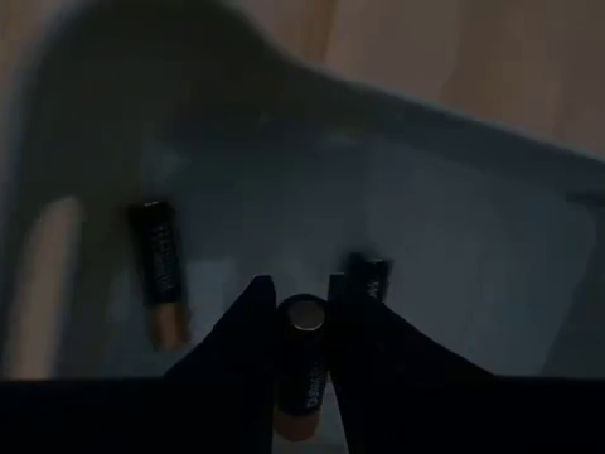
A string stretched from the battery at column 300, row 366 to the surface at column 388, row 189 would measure 8.9 centimeters.
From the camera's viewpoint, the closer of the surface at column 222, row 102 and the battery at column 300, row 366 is the battery at column 300, row 366.
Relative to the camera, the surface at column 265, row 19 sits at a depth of 13.7 centimeters.
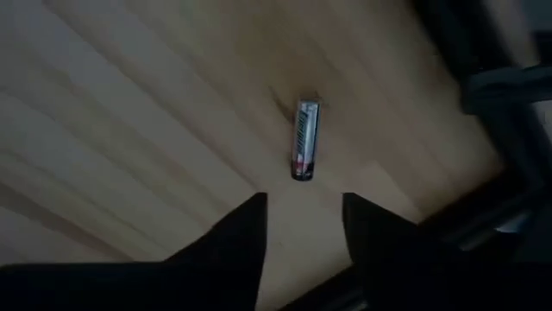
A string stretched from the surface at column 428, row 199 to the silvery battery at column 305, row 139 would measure 10.6 centimeters.
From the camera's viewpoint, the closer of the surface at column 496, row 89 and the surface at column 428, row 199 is the surface at column 496, row 89.
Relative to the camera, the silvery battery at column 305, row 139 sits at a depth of 16.7 centimeters.
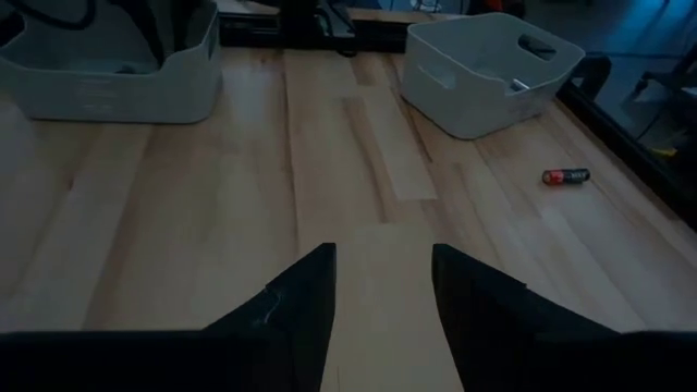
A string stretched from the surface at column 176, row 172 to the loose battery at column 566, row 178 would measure 38.7 centimeters.
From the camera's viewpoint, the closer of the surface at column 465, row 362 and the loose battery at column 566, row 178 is the surface at column 465, row 362.
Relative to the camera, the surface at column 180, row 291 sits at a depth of 24.3 centimeters.
